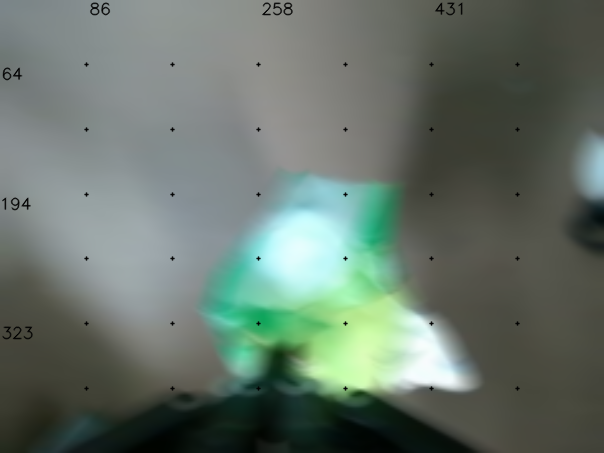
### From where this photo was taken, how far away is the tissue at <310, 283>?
14.4cm.

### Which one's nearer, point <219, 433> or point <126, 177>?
Point <219, 433>.

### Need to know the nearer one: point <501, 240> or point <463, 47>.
Point <463, 47>.

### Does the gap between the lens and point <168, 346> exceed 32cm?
Yes.

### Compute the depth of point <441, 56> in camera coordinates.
29.1cm.

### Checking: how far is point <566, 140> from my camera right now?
29.8cm.

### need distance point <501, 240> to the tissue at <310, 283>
25.9cm.

